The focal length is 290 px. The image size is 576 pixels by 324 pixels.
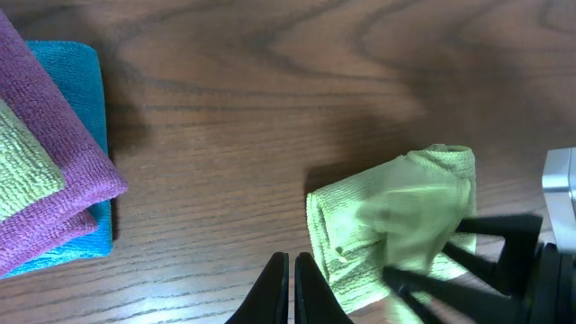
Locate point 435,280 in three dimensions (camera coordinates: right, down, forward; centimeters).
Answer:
(8.3, 6.8, 16.7)

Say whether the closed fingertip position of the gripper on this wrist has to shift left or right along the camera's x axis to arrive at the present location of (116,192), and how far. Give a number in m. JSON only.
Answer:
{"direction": "left", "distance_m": 0.098}

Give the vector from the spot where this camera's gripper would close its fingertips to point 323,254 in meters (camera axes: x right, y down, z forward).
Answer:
(0.028, 0.040, 0.141)

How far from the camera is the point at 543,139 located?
328mm

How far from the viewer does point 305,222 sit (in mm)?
252

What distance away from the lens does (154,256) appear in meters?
0.219

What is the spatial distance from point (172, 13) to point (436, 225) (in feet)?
0.859

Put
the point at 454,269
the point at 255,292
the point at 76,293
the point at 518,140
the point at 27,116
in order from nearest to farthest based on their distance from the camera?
the point at 255,292
the point at 27,116
the point at 76,293
the point at 454,269
the point at 518,140

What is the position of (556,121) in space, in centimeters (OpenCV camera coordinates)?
(30.7, -4.7, 33.4)

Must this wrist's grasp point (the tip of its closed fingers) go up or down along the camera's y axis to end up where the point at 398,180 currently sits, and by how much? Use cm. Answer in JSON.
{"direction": "up", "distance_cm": 2.0}

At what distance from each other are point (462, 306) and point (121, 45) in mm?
277

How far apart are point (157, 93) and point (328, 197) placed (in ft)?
0.497

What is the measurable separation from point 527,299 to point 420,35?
0.786ft

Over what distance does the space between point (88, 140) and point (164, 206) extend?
3.22 inches

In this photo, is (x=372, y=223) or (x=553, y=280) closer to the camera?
(x=553, y=280)

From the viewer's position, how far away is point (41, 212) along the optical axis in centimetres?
14.1

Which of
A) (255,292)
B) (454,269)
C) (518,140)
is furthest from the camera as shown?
(518,140)

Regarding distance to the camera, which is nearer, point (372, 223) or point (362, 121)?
point (372, 223)

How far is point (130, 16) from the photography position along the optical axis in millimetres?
217

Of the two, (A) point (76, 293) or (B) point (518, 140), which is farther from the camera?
(B) point (518, 140)

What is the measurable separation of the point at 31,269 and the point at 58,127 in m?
0.105

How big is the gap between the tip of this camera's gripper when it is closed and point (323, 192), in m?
0.127

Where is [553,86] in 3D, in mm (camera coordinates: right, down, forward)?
(302, -87, 333)

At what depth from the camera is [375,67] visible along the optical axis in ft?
0.890

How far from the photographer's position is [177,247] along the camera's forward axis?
224mm

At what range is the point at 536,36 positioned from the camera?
327 mm

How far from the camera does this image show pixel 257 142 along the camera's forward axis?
0.791 ft
